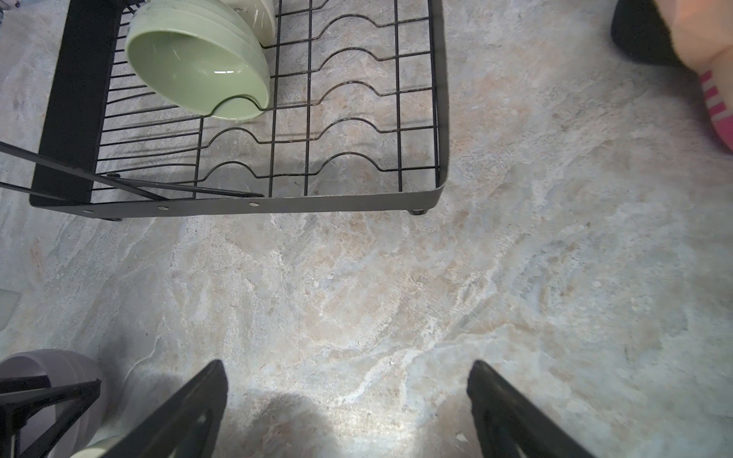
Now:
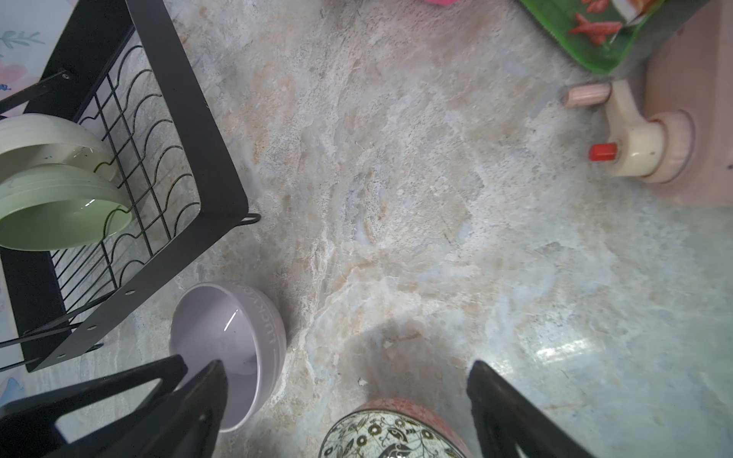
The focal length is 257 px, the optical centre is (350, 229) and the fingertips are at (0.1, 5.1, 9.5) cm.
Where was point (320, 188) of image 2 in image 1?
[508, 228]
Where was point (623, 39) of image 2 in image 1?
out of view
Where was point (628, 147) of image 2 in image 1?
out of view
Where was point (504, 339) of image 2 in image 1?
out of view
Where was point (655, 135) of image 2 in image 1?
out of view
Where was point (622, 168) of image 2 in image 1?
out of view
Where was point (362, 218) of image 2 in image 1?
[543, 283]
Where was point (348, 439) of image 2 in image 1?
out of view
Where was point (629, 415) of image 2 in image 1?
out of view
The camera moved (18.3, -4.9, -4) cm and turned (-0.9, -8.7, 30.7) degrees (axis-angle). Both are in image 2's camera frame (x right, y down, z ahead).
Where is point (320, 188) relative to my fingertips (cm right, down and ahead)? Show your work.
Match in image 1: (508, 228)
Lens distortion: small
Without the rotation = (508, 228) rotated by (0.9, 8.7, -30.7) degrees = (539, 123)
Shift in x = 539 - 320 = 219 px
Pixels from centre = 539 - 350 = 189 px
Depth = (focal length * move right - pixels from centre * move ahead) / shift = (257 * 18.3 - 189 * (-4)) / 219 = (4703.1 - (-756)) / 219 = 5459.1 / 219 = 24.9 cm
Right of the camera ≈ -2.9 cm
Down from the camera ≈ -3.7 cm
From the fingertips = (right, down, depth) - fingertips = (-2.9, -3.7, 24.9) - (0.1, 5.1, 9.5) = (-3.0, -8.8, 15.4) cm
Is that point where the fingertips would close? no
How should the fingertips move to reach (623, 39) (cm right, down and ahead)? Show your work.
Match in image 1: out of view, so can't triangulate
Depth ≈ 14.8 cm
Right of the camera ≈ 15.7 cm
Down from the camera ≈ -10.2 cm
From the fingertips = (right, down, depth) - fingertips = (15.7, -10.2, 14.8) - (0.1, 5.1, 9.5) = (15.6, -15.3, 5.3) cm
Is that point where the fingertips would close? no
